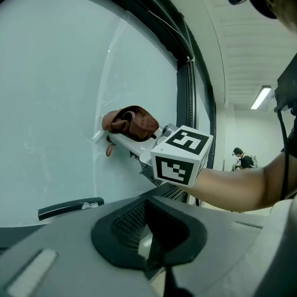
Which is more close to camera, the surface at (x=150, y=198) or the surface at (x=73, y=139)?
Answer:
The surface at (x=150, y=198).
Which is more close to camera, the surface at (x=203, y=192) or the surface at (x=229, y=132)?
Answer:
The surface at (x=203, y=192).
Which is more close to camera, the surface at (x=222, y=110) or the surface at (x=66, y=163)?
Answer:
The surface at (x=66, y=163).
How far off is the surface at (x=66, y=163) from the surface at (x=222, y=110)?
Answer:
Around 355.1 centimeters.
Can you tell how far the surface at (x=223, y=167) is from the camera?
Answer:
Around 229.0 centimeters.
